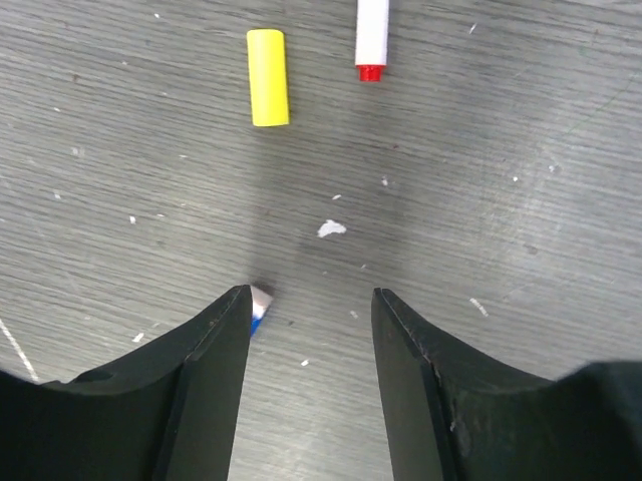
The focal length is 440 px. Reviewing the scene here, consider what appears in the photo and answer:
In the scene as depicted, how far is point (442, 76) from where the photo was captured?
0.143 m

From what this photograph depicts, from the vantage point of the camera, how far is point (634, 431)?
0.032 m

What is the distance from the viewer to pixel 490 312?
16.7cm

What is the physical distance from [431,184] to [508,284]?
0.048 m

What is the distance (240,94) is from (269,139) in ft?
0.061

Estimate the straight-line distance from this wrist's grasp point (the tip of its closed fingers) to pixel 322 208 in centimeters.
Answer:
3.5

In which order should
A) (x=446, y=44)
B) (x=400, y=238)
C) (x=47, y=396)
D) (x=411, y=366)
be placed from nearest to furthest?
(x=47, y=396) → (x=411, y=366) → (x=446, y=44) → (x=400, y=238)

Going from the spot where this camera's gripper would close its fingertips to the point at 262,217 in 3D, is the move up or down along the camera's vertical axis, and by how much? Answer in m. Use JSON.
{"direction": "up", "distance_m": 0.029}

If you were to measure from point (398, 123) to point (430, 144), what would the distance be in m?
0.013

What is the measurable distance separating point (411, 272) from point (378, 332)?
0.139 feet

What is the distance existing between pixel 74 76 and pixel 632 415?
0.623 ft

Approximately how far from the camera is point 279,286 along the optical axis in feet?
0.583

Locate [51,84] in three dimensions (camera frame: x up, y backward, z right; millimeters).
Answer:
(60, -165, -103)

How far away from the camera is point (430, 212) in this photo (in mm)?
158

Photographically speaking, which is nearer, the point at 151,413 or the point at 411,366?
the point at 151,413

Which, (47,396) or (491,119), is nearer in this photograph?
(47,396)

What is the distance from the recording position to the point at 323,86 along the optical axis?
15.0cm

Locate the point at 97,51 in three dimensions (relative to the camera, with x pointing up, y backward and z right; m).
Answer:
(0.069, -0.158, -0.082)

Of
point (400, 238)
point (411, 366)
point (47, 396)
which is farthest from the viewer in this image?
point (400, 238)

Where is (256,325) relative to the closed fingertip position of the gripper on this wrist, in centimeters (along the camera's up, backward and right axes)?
(-1.5, -3.1, -2.3)

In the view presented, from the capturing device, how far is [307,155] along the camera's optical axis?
0.519ft

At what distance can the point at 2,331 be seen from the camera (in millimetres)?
211

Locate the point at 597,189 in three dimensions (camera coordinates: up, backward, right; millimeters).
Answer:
(17, -147, 94)

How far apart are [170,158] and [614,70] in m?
0.154

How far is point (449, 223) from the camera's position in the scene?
0.519 feet

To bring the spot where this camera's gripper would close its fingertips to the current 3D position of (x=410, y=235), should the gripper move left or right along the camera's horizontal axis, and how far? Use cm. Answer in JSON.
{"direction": "right", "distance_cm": 3.8}
